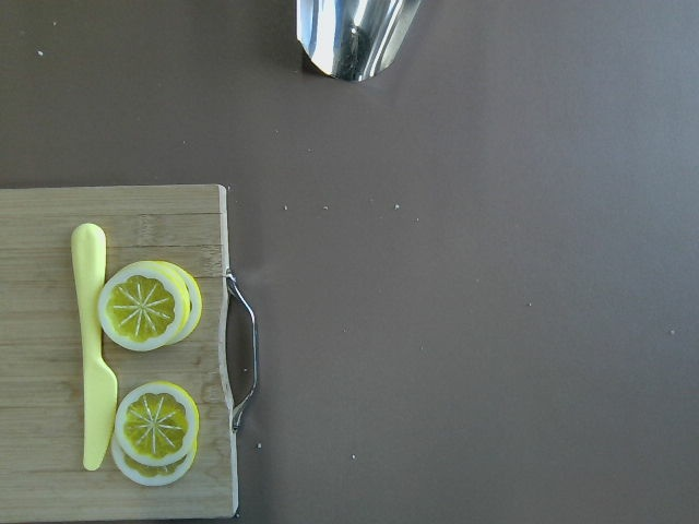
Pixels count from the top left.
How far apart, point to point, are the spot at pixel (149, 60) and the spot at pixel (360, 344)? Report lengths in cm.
approx. 25.6cm
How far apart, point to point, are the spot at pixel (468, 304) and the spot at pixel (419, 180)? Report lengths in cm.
approx. 9.8cm
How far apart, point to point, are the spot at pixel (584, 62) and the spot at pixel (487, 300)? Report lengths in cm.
approx. 18.7cm
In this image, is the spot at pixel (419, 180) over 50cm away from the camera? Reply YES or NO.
NO
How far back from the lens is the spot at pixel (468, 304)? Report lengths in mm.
approx. 374mm
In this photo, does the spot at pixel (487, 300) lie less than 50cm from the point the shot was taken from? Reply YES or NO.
YES
